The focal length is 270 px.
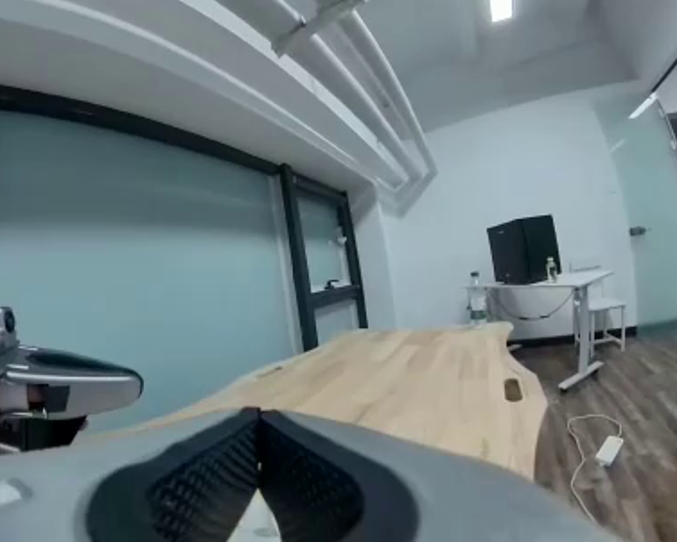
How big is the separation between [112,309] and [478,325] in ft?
4.602

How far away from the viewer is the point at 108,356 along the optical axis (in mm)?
685

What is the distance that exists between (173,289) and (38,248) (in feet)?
1.767

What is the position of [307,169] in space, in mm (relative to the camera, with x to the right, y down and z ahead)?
(-190, -709, 1845)

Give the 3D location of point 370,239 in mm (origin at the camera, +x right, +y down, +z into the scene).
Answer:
(289, -276, 2472)

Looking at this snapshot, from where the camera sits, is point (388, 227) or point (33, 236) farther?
point (388, 227)

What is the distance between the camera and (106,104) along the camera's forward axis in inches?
26.68

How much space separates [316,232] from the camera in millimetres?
2131

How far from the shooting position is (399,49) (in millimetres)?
2640

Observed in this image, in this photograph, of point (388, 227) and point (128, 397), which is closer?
point (128, 397)

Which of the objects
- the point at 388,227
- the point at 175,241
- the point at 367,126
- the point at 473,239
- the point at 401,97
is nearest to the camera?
the point at 175,241

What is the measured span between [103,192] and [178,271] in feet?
1.459

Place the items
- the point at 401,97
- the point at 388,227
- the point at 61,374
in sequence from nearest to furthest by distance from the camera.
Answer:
the point at 61,374 → the point at 401,97 → the point at 388,227

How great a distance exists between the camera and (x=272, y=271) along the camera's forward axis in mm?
1567

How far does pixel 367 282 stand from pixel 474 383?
74.58 inches

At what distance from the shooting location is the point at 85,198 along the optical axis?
66.5cm

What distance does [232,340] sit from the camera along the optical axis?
1.222 metres

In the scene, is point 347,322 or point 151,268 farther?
point 347,322

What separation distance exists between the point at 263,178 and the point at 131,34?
1.096 m

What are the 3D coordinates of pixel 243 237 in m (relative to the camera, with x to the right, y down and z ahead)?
(-0.501, -0.183, 1.385)

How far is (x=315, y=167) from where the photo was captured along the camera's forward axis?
6.043 feet

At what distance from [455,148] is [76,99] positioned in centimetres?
349.6

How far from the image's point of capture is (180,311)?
98.2 centimetres
